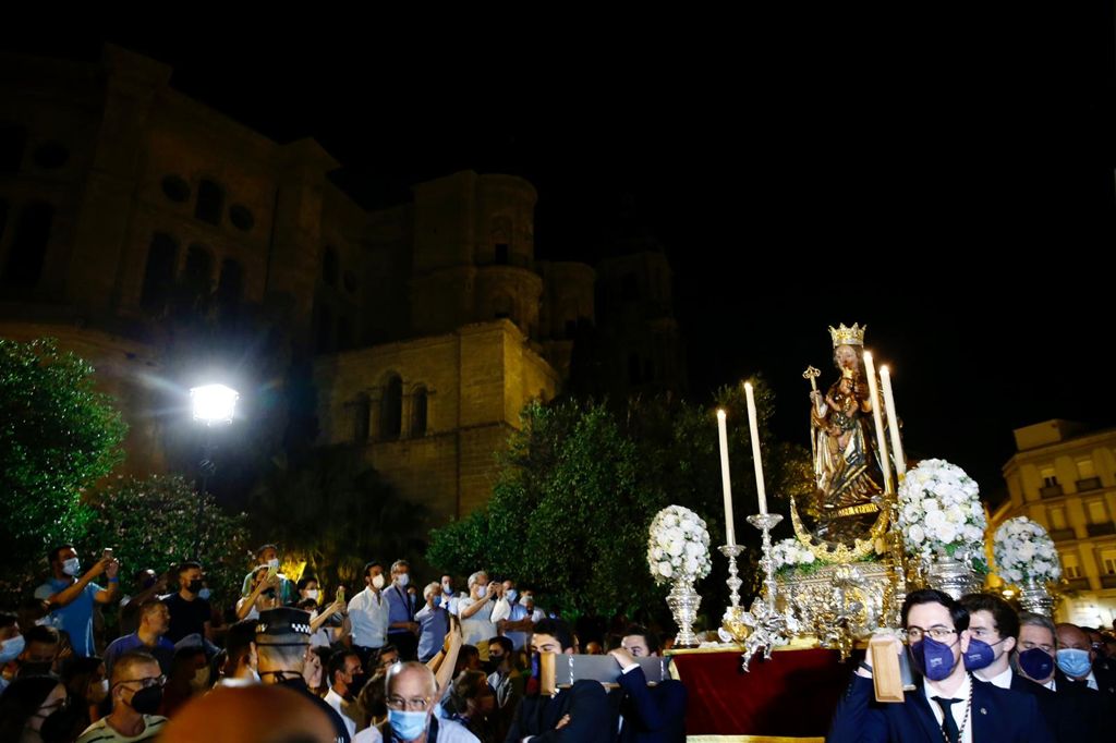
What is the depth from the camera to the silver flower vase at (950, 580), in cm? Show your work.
Edge pixels: (929, 565), (976, 589)
True size across the line of sight ≈ 33.2 cm
Size in the image = √((976 - 929)² + (589 - 565)²) = 53 px
Focal length ≈ 730 px
Depth = focal length · true size / size in the image = 730 · 33.2 / 53 = 457.3 cm
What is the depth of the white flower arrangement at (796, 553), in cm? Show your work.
Edge pixels: (770, 555), (814, 555)
True size across the line of sight ≈ 35.8 cm
Size in the image = 814 - 770 = 44 px
Depth = focal length · true size / size in the image = 730 · 35.8 / 44 = 594.0 cm
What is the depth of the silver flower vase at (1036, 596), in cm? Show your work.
Edge pixels: (1037, 581), (1037, 614)
True size across the line of sight ≈ 28.3 cm
Size in the image = 614 - 581 = 33 px
Depth = focal length · true size / size in the image = 730 · 28.3 / 33 = 626.0 cm
